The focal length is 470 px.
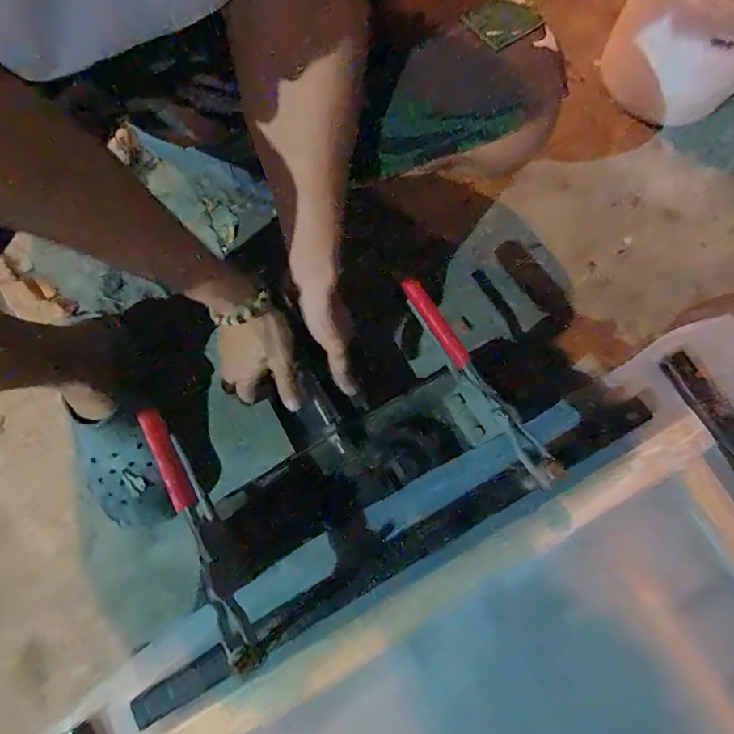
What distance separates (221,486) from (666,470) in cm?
50.8

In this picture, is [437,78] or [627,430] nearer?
[437,78]

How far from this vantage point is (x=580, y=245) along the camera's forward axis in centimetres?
67.7

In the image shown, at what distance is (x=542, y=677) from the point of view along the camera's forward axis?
1.613ft

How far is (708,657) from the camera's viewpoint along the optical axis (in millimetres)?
476

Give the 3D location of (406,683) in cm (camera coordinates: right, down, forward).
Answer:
(4.2, 33.6, 50.3)

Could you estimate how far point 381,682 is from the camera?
1.649 feet

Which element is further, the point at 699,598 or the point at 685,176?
the point at 685,176

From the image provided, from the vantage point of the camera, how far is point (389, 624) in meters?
0.51

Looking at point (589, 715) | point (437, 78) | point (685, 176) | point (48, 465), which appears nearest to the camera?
point (437, 78)

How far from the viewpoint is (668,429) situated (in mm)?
509

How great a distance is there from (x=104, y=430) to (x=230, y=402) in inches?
5.70

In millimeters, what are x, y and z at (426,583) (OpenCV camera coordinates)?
(64, 233, 510)

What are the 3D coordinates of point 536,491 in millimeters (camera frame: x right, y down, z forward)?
(173, 127, 484)

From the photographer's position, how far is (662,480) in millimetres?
512

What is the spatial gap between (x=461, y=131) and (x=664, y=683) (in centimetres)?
56.2

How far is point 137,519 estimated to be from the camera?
0.54 metres

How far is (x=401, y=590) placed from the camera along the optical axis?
1.652 ft

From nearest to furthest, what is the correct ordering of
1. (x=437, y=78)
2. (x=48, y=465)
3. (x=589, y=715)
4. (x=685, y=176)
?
(x=437, y=78), (x=589, y=715), (x=48, y=465), (x=685, y=176)

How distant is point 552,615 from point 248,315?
445mm

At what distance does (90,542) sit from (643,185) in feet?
2.87

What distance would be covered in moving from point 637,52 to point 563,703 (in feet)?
2.64
